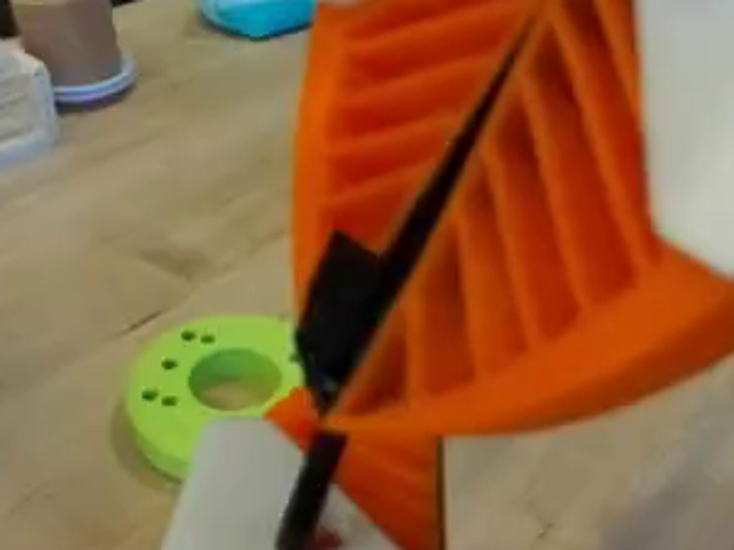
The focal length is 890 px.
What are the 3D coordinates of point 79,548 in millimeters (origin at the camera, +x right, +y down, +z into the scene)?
(-104, 100, 329)

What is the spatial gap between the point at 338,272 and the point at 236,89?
51.0cm

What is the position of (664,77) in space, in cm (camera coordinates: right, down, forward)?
(3.4, -2.3, 10.1)

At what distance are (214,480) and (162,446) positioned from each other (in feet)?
0.794

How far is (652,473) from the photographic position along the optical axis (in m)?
0.369

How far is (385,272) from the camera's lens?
0.142 metres

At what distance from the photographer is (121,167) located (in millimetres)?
540

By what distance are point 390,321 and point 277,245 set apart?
35.6 cm

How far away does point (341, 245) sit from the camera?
0.481ft

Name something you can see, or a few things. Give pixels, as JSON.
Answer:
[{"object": "bright green ring-shaped disc", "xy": [216, 387]}]

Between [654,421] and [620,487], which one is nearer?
[620,487]

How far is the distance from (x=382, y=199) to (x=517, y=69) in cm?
3.4

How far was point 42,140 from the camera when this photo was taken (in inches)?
21.45

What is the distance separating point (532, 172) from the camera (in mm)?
124

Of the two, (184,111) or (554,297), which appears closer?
(554,297)

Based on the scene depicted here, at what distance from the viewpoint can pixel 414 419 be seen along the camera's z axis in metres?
0.129

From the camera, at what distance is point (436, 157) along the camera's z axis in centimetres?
14.1

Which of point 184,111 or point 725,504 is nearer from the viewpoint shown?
point 725,504
